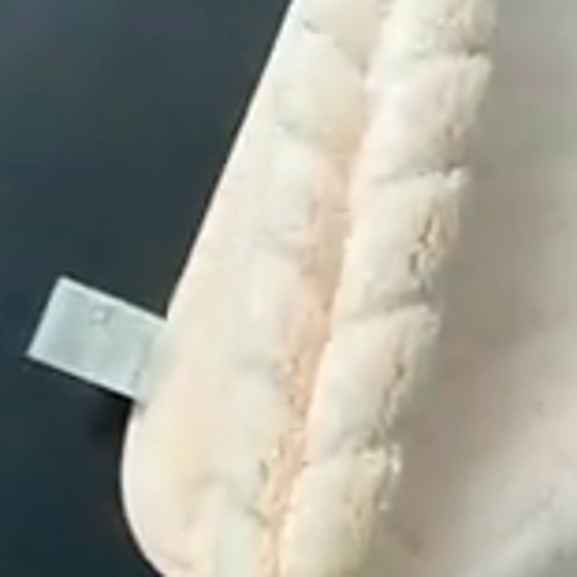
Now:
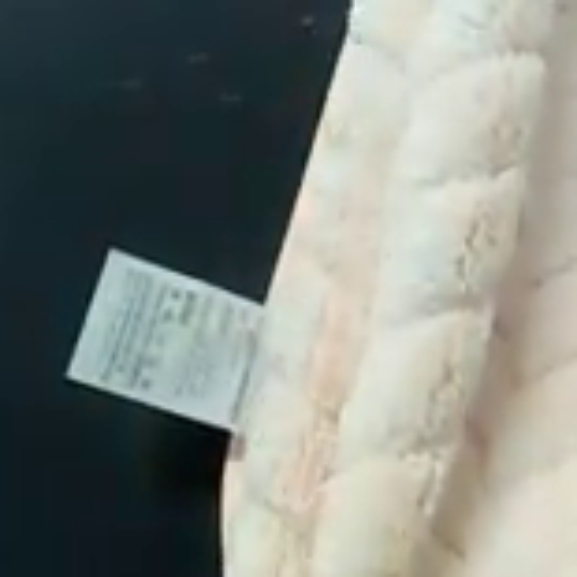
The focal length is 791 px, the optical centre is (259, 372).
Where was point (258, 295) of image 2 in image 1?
[162, 316]
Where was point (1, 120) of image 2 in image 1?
[17, 187]
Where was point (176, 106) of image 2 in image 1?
[127, 184]
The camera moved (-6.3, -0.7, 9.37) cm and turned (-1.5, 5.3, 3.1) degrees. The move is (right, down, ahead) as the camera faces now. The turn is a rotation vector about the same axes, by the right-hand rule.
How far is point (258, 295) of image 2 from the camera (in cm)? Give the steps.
In image 1: (162, 316)
Lens distortion: small
With the camera's turn undone = (162, 316) rotated by (1.5, -5.3, -3.1) degrees = (83, 302)
Parallax in x = 83 − 258 = -175 px
Pixels from centre = 83 − 259 = -176 px
Depth = (focal length × move right − pixels from centre × move ahead) ÷ parallax = (791 × (-6.3) − (-176) × 9.37) ÷ (-175) = (-4983.3 − (-1649.12)) ÷ (-175) = -3334.18 ÷ (-175) = 19.1 cm
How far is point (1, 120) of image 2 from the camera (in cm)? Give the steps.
In image 1: (17, 187)
Lens distortion: too large to triangulate
Depth ≈ 22.4 cm
